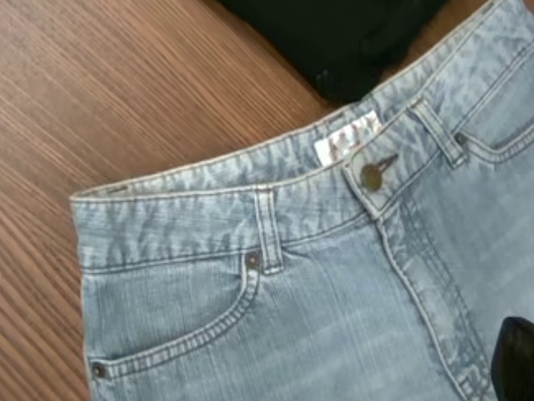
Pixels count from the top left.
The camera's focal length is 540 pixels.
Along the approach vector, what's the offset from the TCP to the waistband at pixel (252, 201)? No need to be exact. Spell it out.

Twenty-one centimetres

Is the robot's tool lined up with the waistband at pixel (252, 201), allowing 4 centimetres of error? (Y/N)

N

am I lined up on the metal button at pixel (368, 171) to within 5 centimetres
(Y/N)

N

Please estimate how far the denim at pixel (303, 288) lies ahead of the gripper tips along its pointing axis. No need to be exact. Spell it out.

Nineteen centimetres

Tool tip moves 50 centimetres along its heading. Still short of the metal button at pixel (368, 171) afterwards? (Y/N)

N

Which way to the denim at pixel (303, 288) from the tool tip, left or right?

Right

